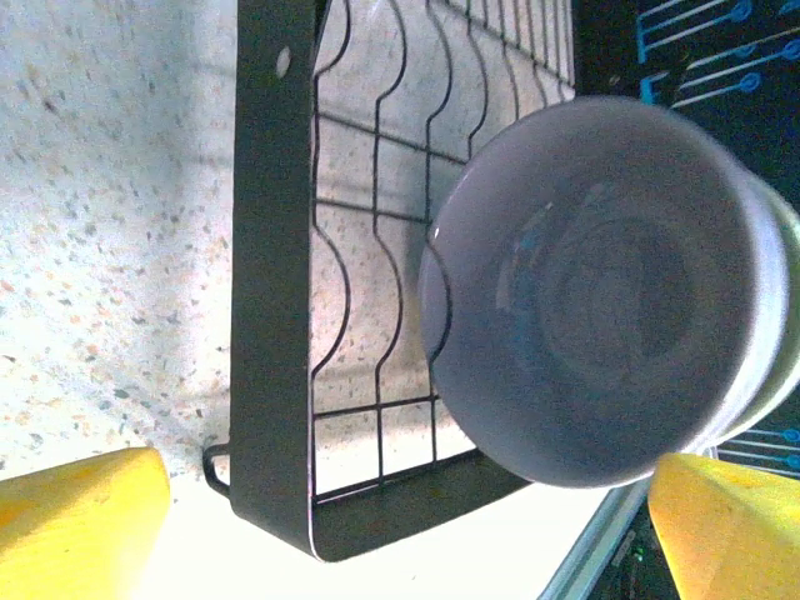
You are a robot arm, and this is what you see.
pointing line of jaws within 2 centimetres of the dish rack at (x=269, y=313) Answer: No
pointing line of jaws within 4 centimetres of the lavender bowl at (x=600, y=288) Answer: No
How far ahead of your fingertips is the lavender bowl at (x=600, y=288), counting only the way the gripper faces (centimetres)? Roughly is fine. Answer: Estimated 14 centimetres.
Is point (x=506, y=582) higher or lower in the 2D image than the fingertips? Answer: Point (x=506, y=582) is lower in the 2D image.
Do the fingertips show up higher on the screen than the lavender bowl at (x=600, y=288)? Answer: No.
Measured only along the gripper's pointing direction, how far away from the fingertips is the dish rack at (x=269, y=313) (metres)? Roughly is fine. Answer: Around 0.06 metres forward.
